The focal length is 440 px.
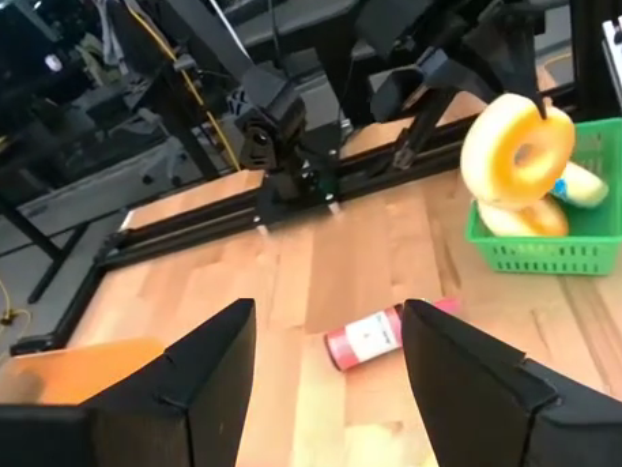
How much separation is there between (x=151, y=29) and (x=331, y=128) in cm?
212.8

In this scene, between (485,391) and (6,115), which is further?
(6,115)

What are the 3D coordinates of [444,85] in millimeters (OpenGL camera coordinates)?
(100, 112, -339)

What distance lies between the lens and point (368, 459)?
0.338m

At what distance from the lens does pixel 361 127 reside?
0.723 meters

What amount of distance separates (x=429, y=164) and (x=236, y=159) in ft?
6.698

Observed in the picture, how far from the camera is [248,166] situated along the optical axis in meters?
0.569

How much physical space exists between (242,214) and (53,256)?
2.840m

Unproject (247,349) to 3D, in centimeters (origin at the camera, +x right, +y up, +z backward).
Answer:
(-1.3, -2.4, -9.0)

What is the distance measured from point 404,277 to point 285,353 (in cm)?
14.6

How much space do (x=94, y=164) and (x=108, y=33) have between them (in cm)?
142.1

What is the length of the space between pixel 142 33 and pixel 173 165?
102.2cm

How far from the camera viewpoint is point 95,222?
3.161 m

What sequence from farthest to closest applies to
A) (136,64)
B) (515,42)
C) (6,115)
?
1. (6,115)
2. (136,64)
3. (515,42)

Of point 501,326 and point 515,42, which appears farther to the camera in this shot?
point 501,326

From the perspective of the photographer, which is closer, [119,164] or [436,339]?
[436,339]

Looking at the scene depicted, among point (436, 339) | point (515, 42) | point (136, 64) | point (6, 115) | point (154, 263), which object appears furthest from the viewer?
point (6, 115)

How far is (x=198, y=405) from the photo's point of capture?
0.060 metres

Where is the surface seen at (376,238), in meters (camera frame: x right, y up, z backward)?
(0.075, -0.007, -0.518)

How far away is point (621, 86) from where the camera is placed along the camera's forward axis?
0.429 metres

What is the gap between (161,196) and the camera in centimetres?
304.2

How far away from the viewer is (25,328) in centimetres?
243.9

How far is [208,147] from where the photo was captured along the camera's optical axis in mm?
2546
